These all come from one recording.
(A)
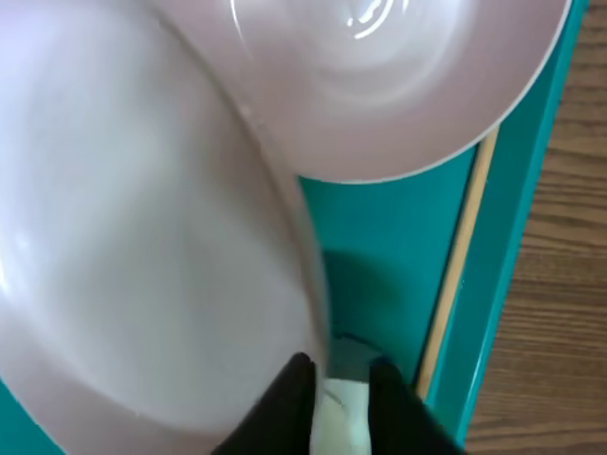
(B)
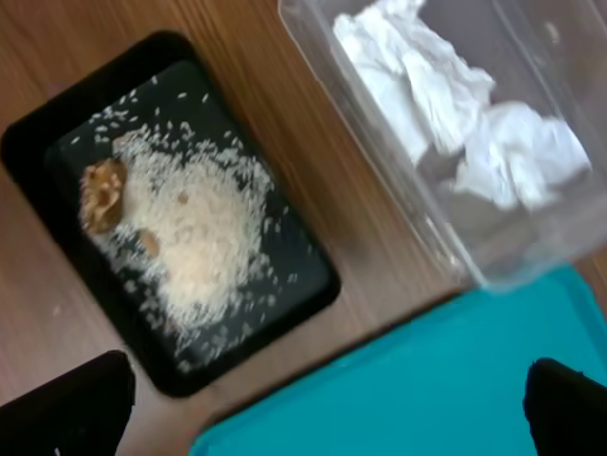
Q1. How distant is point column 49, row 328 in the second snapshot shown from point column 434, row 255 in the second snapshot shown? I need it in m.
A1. About 0.368 m.

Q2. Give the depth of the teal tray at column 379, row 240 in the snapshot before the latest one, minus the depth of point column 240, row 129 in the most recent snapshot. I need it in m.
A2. -0.197 m.

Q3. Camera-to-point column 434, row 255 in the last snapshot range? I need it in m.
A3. About 0.381 m.

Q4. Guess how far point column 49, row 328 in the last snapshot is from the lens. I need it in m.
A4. About 0.399 m.

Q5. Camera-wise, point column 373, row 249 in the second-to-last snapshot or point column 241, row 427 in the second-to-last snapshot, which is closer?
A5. Point column 241, row 427 in the second-to-last snapshot.

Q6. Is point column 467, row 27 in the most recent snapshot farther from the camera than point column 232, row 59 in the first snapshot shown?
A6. Yes.

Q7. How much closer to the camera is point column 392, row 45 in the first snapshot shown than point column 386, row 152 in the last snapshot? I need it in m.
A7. 0.216 m.

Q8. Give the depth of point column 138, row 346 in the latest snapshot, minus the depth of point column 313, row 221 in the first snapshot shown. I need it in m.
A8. 0.190 m.

